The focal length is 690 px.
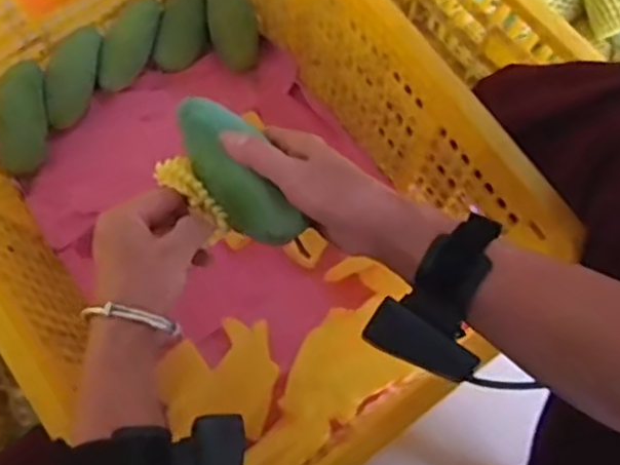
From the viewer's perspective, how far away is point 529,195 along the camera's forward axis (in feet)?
1.83

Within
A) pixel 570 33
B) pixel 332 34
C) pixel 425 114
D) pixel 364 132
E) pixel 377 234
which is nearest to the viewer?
pixel 377 234

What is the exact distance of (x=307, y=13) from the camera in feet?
2.38

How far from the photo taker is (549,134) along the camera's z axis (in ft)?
1.74

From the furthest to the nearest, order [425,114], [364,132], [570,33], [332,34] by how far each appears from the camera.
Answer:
[364,132], [332,34], [425,114], [570,33]

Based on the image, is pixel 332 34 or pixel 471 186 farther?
pixel 332 34

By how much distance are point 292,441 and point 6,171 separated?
0.46m

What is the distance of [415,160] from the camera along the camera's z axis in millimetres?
716

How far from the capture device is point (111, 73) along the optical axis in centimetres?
86.4

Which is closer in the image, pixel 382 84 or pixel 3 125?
pixel 382 84

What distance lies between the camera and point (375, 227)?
0.43m

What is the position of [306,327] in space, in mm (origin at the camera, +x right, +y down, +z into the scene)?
(-5, 111, 824)

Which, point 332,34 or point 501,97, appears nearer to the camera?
point 501,97

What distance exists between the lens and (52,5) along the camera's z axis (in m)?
0.77

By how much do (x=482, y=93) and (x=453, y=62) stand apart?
0.15m

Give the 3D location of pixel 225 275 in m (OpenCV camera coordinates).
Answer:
(-0.100, 0.049, 0.816)

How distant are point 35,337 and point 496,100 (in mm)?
442

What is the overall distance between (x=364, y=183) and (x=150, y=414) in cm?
18.8

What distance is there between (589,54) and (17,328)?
512 mm

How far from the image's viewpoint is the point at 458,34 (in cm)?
74.0

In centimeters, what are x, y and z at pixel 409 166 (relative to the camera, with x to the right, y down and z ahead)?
(10.6, -7.2, 74.3)

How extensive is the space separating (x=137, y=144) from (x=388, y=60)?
369mm

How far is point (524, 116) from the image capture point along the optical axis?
58.1 centimetres
